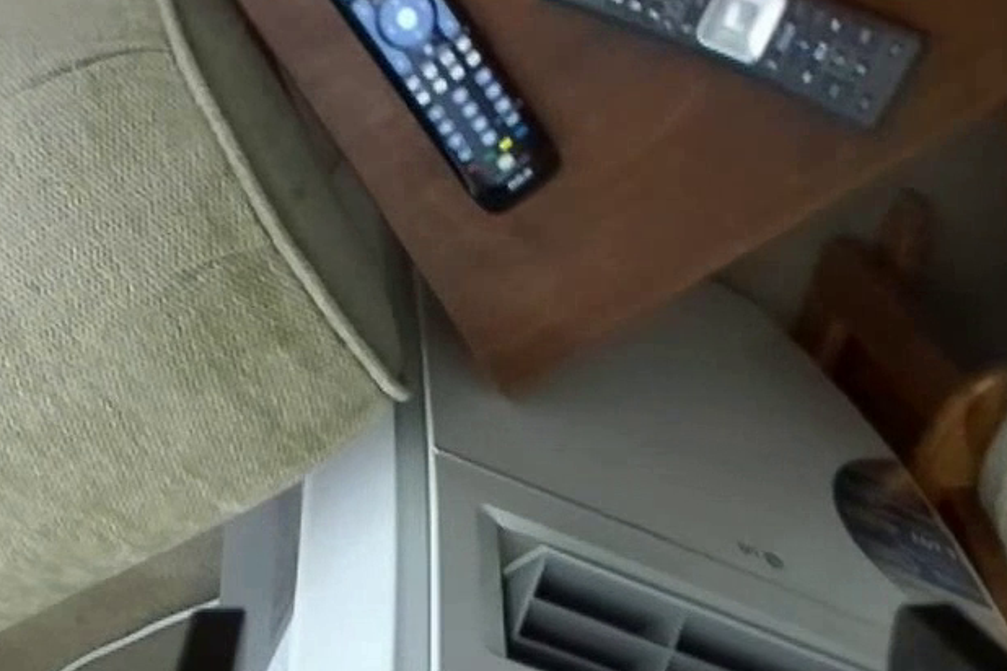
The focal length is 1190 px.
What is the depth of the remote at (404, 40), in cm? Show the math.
Actual span ~ 4.5 cm
Edge pixels: (375, 61), (454, 5)
Apparent span = sqrt((454 - 375)**2 + (61 - 5)**2) = 97 px
Depth = focal length * actual span / apparent span = 1190 * 4.5 / 97 = 55.2 cm
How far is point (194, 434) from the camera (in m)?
0.568
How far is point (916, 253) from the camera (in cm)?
123.4
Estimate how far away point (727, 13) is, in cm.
57.7
